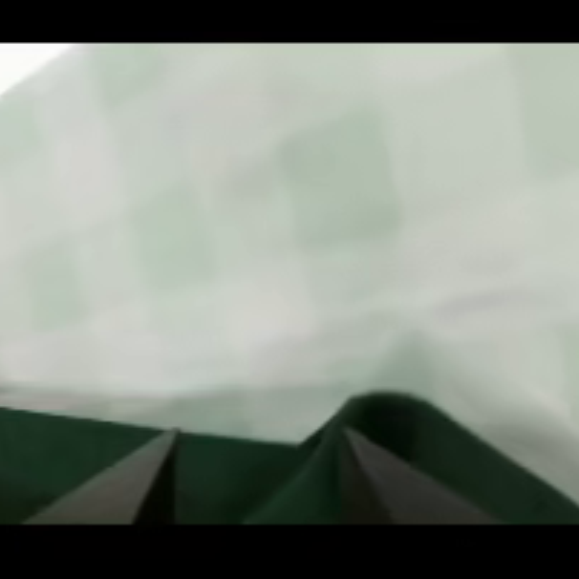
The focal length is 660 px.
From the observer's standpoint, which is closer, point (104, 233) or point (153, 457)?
point (153, 457)

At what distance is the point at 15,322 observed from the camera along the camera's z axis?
34.4 centimetres

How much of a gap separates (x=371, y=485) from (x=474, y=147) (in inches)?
4.39

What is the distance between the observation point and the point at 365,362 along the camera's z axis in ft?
0.795

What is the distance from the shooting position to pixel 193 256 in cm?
27.8

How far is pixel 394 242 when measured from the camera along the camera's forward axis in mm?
232

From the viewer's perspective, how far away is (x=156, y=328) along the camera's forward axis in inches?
11.54

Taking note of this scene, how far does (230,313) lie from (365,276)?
0.206 ft

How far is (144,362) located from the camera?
29.9 centimetres

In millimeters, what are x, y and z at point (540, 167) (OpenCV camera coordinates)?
(74, -36, 201)

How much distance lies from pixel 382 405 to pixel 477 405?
32 millimetres

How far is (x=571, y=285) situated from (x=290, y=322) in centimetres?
10.0

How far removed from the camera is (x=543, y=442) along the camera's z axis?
0.214m

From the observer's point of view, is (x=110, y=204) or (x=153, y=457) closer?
(x=153, y=457)

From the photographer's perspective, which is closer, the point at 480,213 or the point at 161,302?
the point at 480,213

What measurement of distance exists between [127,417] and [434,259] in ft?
0.551

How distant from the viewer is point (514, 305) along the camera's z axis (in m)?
0.214

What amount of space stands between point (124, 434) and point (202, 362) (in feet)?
0.191

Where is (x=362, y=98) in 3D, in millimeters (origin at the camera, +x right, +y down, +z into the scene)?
(24, -64, 225)

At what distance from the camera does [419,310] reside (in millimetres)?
229

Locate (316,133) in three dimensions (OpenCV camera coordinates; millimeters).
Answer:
(10, -55, 237)
